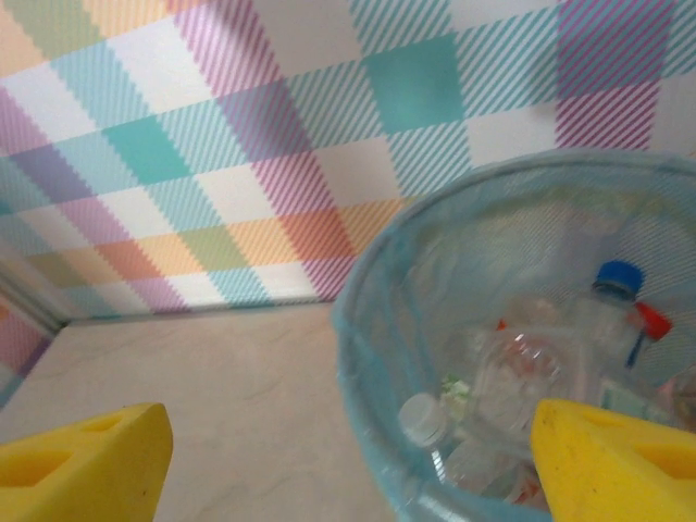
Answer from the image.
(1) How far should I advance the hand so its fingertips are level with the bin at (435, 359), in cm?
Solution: 21.7
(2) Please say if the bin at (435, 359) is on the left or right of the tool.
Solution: right
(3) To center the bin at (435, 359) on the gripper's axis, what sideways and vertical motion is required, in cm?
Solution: right 7.5; down 15.7
